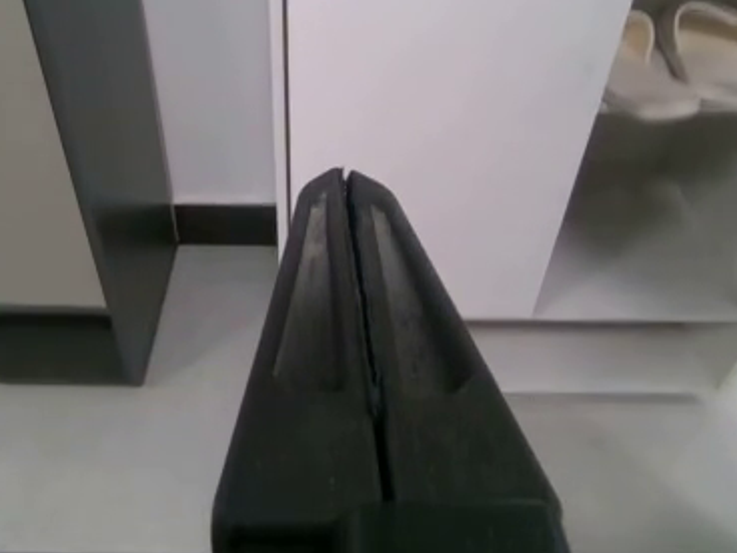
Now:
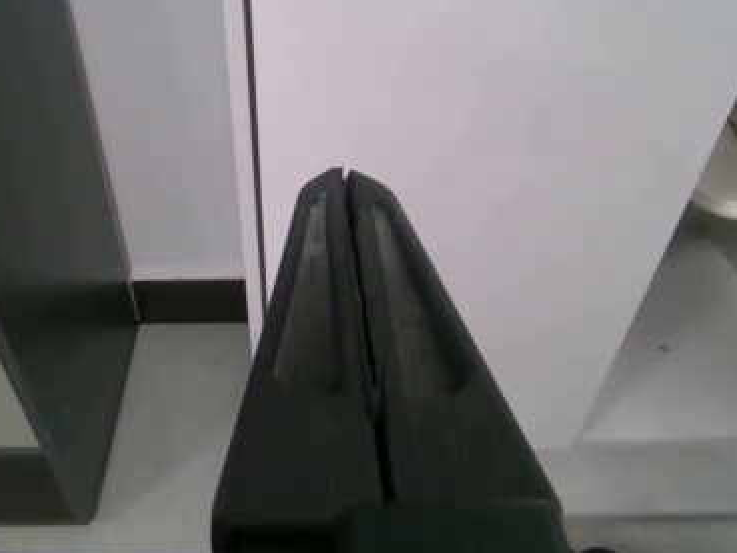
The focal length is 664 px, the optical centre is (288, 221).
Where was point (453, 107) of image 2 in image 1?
[428, 14]
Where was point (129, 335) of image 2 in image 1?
[168, 254]
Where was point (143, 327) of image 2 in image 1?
[181, 248]
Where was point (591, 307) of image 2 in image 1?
[538, 184]
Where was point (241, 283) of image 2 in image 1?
[272, 210]
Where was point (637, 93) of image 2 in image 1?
[558, 5]
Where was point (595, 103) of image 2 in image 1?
[529, 13]
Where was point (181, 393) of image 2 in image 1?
[214, 297]
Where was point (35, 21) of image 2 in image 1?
out of view
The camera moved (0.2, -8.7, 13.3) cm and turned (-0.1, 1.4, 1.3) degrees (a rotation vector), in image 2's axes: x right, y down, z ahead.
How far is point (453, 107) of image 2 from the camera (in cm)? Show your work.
Same point in image 1: (428, 14)
Lens distortion: small
Without the rotation = (428, 14) rotated by (0.1, -1.4, -1.3) degrees = (406, 11)
Parallax in y = 11 - 107 = -96 px
Pixels from centre = 11 - 221 = -210 px
Depth = (focal length * move down - pixels from centre * move ahead) / parallax = (664 * (-8.7) - (-210) * 13.3) / (-96) = (-5776.8 - (-2793)) / (-96) = -2983.8 / (-96) = 31.1 cm
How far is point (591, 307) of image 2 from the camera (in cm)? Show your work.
Same point in image 1: (538, 184)
Lens distortion: small
Without the rotation = (538, 184) rotated by (0.1, -1.4, -1.3) degrees = (519, 178)
Parallax in y = 178 - 307 = -129 px
Pixels from centre = 178 - 221 = -43 px
Depth = (focal length * move down - pixels from centre * move ahead) / parallax = (664 * (-8.7) - (-43) * 13.3) / (-129) = (-5776.8 - (-571.9)) / (-129) = -5204.9 / (-129) = 40.3 cm
